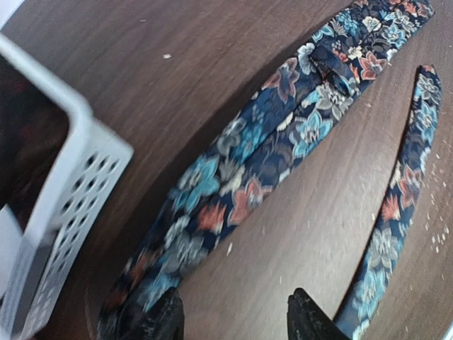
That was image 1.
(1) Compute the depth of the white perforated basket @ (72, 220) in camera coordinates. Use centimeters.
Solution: 12.5 cm.
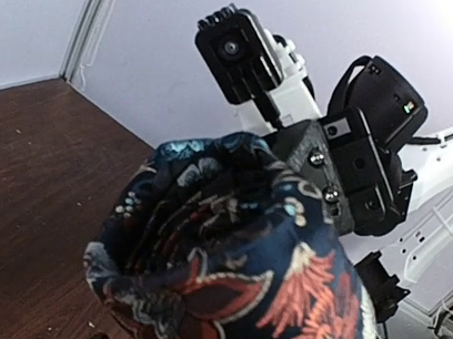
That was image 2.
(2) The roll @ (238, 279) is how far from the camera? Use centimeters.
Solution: Estimated at 6.9 cm.
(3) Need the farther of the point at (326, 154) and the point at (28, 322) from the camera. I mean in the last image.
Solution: It would be the point at (28, 322).
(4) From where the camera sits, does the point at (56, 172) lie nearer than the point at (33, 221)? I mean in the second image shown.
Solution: nope
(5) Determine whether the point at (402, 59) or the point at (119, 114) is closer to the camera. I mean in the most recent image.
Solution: The point at (402, 59) is nearer the lens.
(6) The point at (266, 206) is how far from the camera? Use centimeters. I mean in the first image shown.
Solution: Estimated at 16.7 cm.
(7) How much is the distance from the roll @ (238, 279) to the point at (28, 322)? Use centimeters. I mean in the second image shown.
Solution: Roughly 37.5 cm in a straight line.
